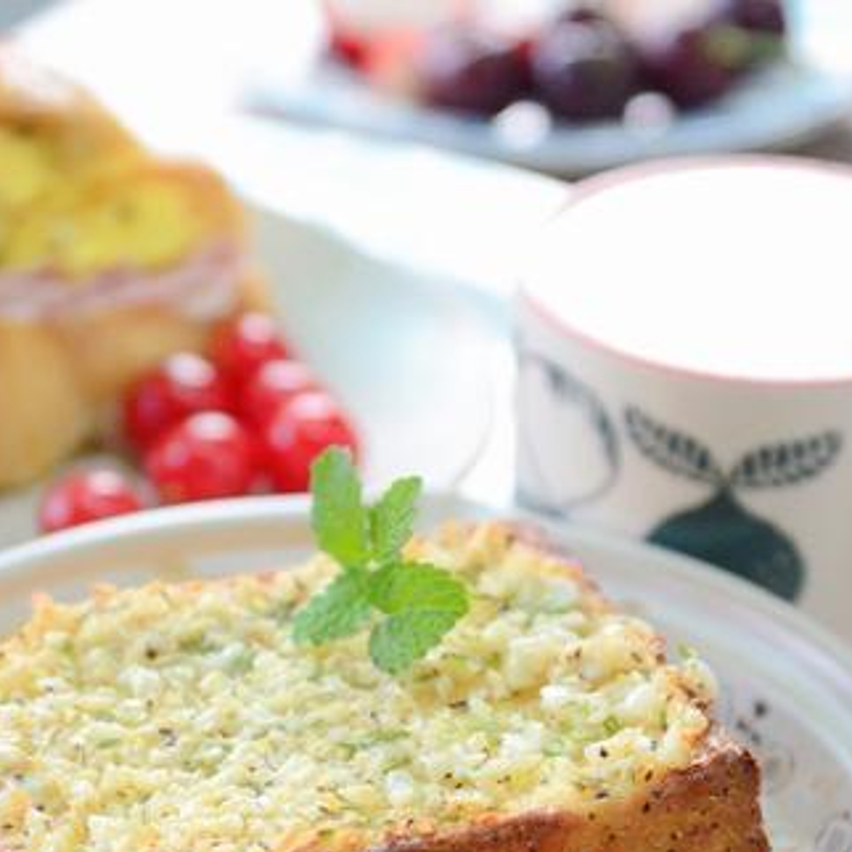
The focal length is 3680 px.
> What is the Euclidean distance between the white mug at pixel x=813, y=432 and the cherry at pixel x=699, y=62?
Best guess: 24.9 centimetres.
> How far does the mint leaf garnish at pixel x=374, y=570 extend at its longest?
I'd say 3.3 centimetres.
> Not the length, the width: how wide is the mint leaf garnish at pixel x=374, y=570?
That'd be about 2.2 centimetres.
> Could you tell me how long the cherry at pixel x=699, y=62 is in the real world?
It measures roughly 2.5 centimetres.
